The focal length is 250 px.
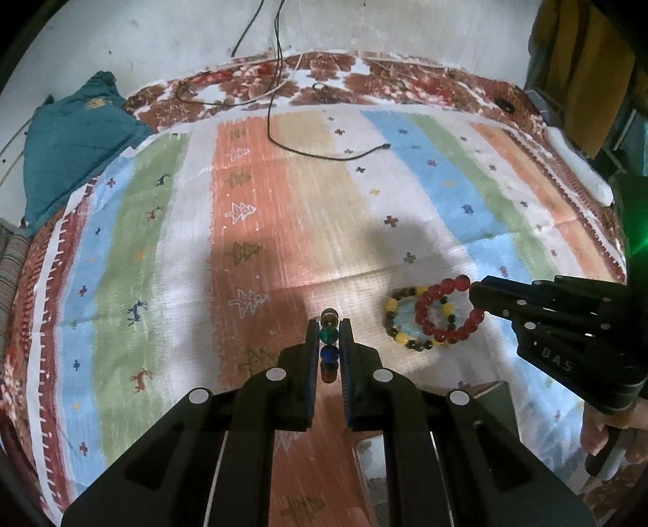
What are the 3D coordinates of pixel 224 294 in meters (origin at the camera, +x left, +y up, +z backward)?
(0.110, -0.029, -0.246)

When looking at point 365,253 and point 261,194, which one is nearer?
point 365,253

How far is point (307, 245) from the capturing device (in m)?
0.290

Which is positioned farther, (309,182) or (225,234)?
(309,182)

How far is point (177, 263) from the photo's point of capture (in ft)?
0.850

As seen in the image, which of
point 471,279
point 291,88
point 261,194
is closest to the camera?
point 471,279

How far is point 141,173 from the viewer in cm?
34.4

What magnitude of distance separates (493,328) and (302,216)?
278mm

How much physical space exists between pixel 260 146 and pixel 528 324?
43.3cm

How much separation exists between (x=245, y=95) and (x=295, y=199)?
416 mm

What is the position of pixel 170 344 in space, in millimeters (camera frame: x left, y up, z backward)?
(164, -80, -212)

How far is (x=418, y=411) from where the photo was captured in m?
0.059

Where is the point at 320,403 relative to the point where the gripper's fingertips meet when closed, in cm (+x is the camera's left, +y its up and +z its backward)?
(0.6, -8.8, -7.0)

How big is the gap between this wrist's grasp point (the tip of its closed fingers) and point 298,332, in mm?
113

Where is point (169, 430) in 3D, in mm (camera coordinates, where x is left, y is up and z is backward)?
(44, -45, -47)

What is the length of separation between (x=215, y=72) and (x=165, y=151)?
413 mm

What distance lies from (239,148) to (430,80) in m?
0.690

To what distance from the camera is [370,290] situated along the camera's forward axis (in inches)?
10.48

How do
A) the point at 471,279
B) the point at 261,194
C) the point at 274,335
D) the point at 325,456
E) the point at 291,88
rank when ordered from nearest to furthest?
the point at 325,456 < the point at 274,335 < the point at 471,279 < the point at 261,194 < the point at 291,88

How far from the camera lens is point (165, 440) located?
45mm

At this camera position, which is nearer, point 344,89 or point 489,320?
point 489,320

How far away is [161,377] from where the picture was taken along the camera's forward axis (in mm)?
193

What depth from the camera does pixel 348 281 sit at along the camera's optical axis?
0.884ft

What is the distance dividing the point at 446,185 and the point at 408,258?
0.593ft

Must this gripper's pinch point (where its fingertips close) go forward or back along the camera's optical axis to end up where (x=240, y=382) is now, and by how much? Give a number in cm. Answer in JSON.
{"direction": "forward", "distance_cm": 7.1}

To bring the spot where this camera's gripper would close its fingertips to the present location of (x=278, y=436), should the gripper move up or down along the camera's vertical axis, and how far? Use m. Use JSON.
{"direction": "down", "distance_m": 0.113}

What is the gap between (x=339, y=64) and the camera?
57.9 cm
